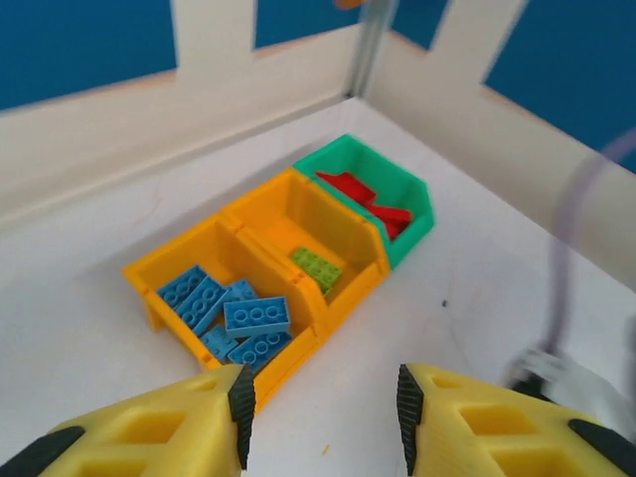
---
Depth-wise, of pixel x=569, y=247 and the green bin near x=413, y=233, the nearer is the green bin near x=413, y=233.
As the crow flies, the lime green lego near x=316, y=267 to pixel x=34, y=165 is 362 mm.
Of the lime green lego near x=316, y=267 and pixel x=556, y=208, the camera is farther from pixel x=556, y=208.
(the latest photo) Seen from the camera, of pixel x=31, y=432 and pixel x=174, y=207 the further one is pixel x=174, y=207.
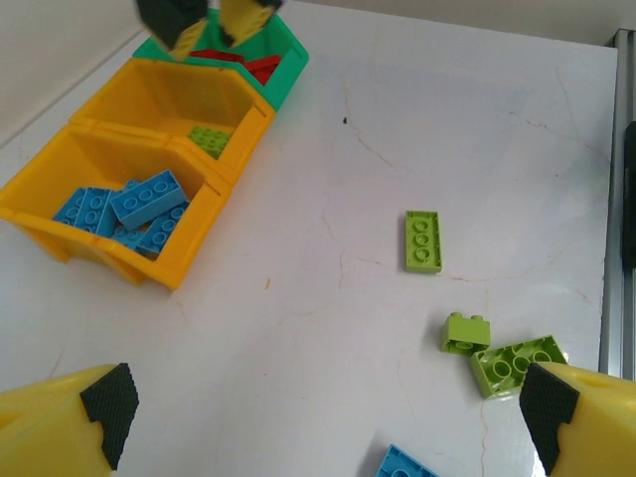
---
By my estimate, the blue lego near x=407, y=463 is 266 mm from the camera.
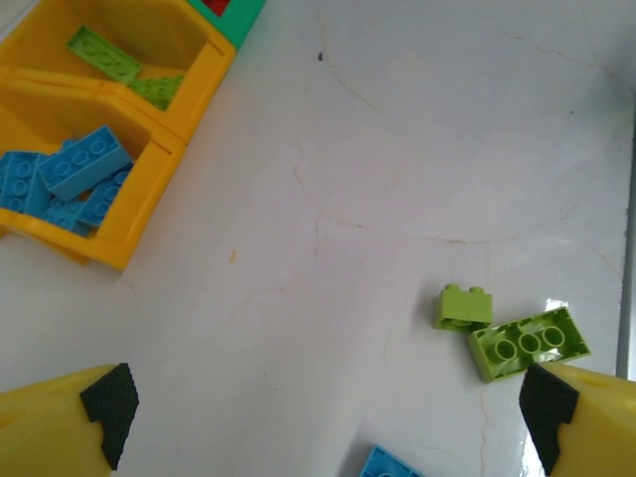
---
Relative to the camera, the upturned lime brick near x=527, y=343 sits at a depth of 252 mm.
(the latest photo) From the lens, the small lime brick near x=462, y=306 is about 250 mm away.
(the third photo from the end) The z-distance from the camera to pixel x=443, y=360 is 456 mm.
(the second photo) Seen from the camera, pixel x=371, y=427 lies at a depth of 294 mm.
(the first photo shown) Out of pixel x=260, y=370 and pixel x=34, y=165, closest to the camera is pixel x=260, y=370.
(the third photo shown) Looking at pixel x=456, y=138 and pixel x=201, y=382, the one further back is pixel x=456, y=138.
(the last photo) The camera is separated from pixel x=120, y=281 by 315 mm.
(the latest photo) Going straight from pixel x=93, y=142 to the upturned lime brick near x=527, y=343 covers 362 mm.
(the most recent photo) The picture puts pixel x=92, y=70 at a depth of 420 mm.
